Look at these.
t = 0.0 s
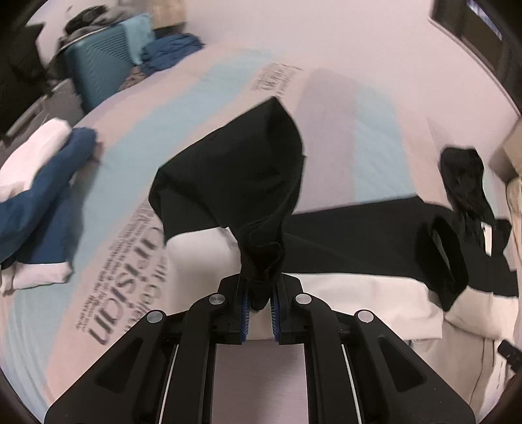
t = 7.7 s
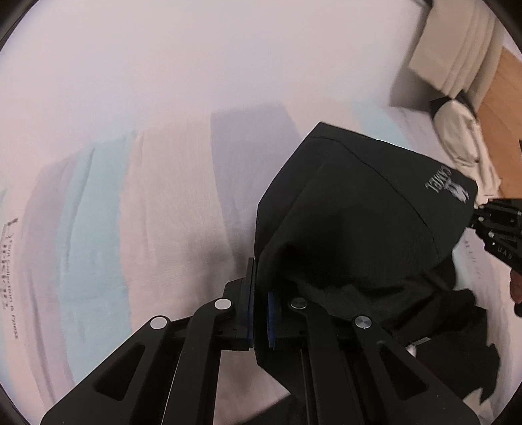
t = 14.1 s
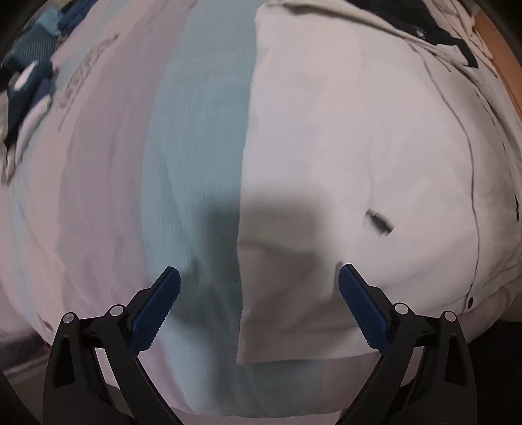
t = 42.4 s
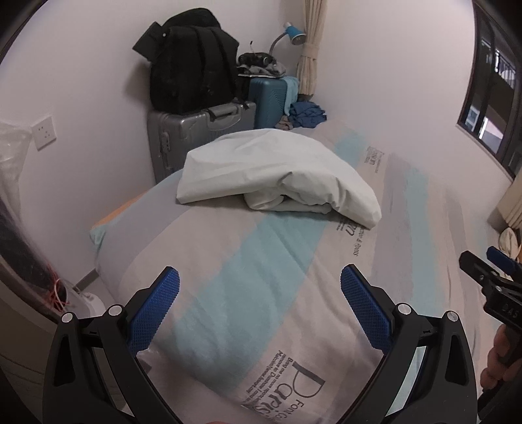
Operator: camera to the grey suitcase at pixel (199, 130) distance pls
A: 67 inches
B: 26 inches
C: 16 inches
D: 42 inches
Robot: B: 26 inches
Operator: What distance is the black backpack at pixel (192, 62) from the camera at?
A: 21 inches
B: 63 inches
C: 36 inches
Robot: A: 21 inches
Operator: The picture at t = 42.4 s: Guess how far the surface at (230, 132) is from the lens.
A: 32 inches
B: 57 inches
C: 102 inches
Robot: A: 32 inches
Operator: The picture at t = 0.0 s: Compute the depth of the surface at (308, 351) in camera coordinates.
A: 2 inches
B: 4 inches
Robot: A: 2 inches
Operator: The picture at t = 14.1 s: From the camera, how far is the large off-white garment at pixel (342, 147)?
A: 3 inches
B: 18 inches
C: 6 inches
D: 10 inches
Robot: C: 6 inches
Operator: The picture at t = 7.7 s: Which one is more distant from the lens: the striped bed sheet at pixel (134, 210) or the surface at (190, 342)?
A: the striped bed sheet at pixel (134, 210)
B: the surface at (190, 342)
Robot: A: the striped bed sheet at pixel (134, 210)
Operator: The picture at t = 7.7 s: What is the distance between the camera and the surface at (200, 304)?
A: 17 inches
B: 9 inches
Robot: B: 9 inches
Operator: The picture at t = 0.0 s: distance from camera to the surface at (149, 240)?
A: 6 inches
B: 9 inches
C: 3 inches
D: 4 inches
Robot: B: 9 inches
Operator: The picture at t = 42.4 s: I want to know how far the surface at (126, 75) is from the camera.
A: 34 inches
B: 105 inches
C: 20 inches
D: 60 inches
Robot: C: 20 inches
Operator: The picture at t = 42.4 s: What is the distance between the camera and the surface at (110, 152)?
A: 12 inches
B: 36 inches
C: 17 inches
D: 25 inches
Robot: D: 25 inches
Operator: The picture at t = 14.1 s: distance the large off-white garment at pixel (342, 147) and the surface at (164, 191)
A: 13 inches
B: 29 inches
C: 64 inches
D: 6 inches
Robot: D: 6 inches
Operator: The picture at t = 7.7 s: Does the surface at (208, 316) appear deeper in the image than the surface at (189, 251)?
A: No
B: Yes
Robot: A: No
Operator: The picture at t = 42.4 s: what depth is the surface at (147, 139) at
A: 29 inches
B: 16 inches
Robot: A: 29 inches
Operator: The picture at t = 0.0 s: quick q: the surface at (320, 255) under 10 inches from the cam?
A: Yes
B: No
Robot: A: Yes
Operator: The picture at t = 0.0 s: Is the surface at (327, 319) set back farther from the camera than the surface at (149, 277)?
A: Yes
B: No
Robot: B: No
